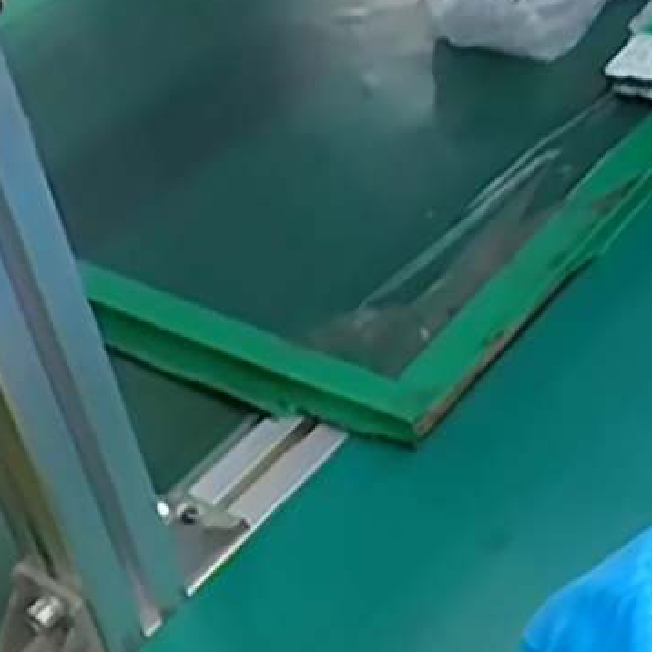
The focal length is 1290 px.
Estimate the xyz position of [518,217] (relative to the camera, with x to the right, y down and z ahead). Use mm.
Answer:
(96, -54, 639)

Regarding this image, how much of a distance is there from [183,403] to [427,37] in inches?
12.64

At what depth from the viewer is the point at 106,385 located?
1.399ft

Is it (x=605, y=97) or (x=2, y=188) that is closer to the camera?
(x=2, y=188)

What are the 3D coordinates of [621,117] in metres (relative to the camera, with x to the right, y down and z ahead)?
(0.160, -0.112, 0.693)

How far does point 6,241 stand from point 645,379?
0.537 m

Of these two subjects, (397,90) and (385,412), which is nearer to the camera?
(385,412)

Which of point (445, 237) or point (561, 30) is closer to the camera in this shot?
point (445, 237)

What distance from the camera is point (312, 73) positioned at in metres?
0.824

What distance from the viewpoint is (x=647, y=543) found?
0.362 metres

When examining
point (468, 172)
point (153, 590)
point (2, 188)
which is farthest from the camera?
point (468, 172)

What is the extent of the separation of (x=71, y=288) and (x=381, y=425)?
0.186 metres

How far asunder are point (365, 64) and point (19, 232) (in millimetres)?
428

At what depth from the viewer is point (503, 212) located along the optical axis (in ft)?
2.114

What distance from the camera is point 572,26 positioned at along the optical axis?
0.771m

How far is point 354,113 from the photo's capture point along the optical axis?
2.472ft

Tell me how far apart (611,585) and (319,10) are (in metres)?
0.857

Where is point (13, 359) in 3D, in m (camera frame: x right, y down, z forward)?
(-0.095, 0.010, 0.396)

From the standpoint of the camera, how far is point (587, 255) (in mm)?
616

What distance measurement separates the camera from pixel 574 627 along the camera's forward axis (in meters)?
0.363

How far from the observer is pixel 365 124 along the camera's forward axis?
2.427ft

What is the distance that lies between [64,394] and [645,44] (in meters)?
0.448

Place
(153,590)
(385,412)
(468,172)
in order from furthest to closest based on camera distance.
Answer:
(468,172) → (385,412) → (153,590)
